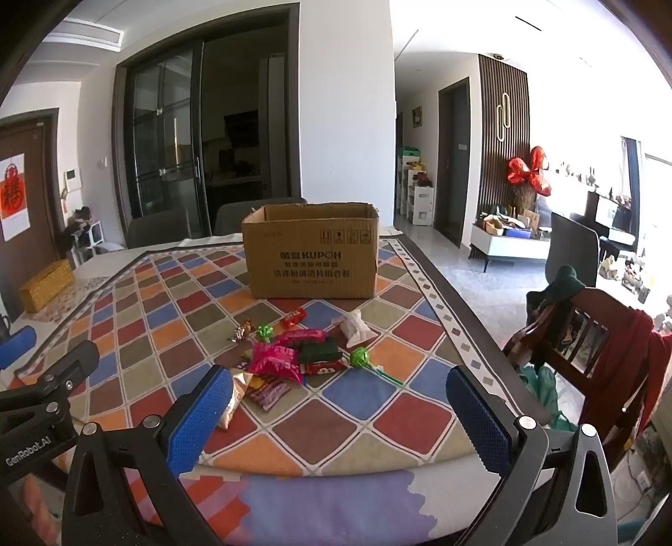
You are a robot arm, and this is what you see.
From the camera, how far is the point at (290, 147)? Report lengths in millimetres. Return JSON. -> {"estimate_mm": 1386}
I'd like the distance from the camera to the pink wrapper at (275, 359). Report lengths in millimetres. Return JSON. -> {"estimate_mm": 292}
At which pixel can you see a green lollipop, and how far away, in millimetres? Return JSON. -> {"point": [360, 358], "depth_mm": 311}
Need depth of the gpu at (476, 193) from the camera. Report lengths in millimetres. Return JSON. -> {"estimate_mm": null}
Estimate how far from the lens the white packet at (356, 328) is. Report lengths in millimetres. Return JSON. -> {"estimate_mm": 356}
